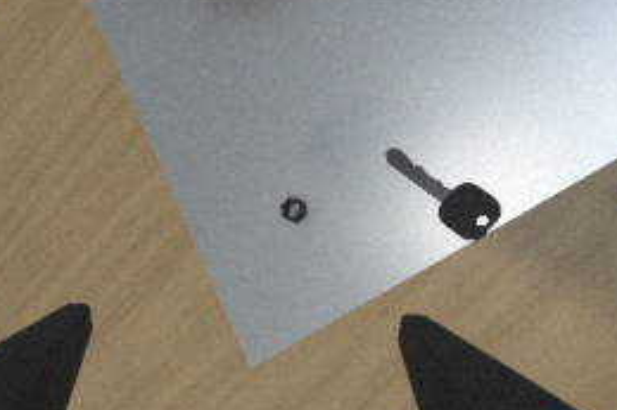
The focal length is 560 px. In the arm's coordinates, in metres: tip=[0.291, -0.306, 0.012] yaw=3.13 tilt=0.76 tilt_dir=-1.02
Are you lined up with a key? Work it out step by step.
Key: pixel (454, 202)
Going straight down, the gripper lands at: (359, 332)
Offset right in the picture ≈ 0.037 m
Offset up in the picture ≈ 0.047 m
Picture right, in the arm's axes = (cos(yaw), sin(yaw)) = (cos(3.13), sin(3.13)) = (-1.000, 0.012)
Picture up, in the arm's axes = (-sin(yaw), cos(yaw)) = (-0.012, -1.000)
Move = offset right × picture right + offset up × picture up = 0.037 × (-1.000, 0.012) + 0.047 × (-0.012, -1.000) = (-0.038, -0.047) m
Goal = tip + move = (0.291, -0.306) + (-0.038, -0.047) = (0.253, -0.353) m
Length of the move = √((-0.038)² + (-0.047)²) = 0.060 m
Lined up (within 0.02 m)? 0.060 ≥ 0.02, so no
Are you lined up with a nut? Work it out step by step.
Nut: pixel (285, 209)
Going straight down, the gripper lands at: (359, 332)
Offset right in the picture ≈ -0.029 m
Offset up in the picture ≈ 0.050 m
Picture right, in the arm's axes = (cos(yaw), sin(yaw)) = (cos(3.13), sin(3.13)) = (-1.000, 0.012)
Picture up, in the arm's axes = (-sin(yaw), cos(yaw)) = (-0.012, -1.000)
Move = offset right × picture right + offset up × picture up = -0.029 × (-1.000, 0.012) + 0.050 × (-0.012, -1.000) = (0.028, -0.050) m
Goal = tip + move = (0.291, -0.306) + (0.028, -0.050) = (0.319, -0.356) m
Length of the move = √(0.028² + (-0.050)²) = 0.057 m
Lined up (within 0.02 m)? 0.057 ≥ 0.02, so no
